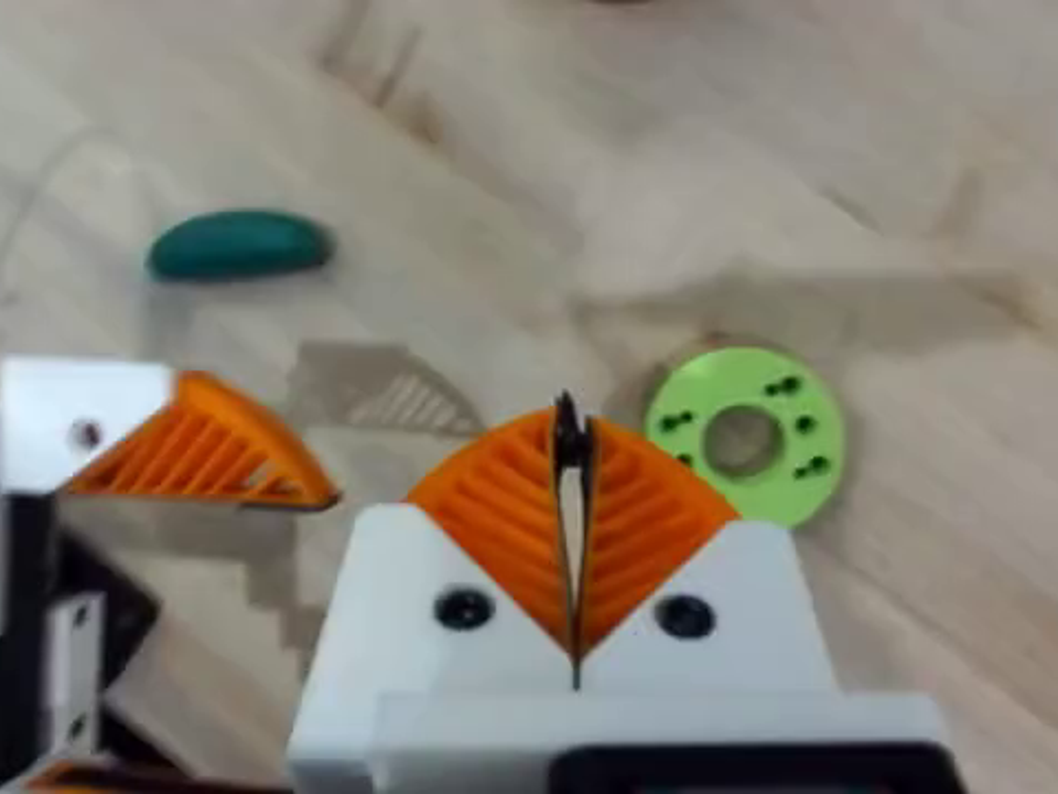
(1) Tell me the actual length of the dark green vegetable at (241, 243). Round it. Tell me briefly.
Solution: It's about 9 cm long.
(2) What gripper opening do I need for the dark green vegetable at (241, 243)? Round it. Tell me briefly.
Solution: 3 cm wide.
(3) Estimate the camera's range to the dark green vegetable at (241, 243). Round it. Tell me briefly.
Solution: I'd say 38 cm.
